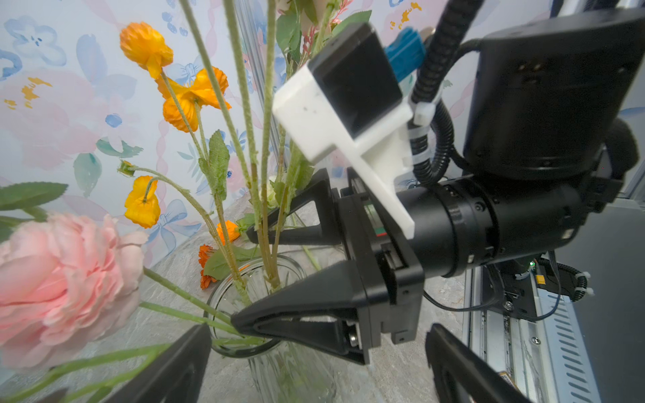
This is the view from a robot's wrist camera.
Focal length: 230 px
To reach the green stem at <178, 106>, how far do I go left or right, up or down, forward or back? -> The move is 0.133 m to the left, 0.069 m up and 0.170 m forward.
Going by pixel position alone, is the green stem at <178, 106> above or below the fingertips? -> In the picture, the green stem at <178, 106> is above the fingertips.
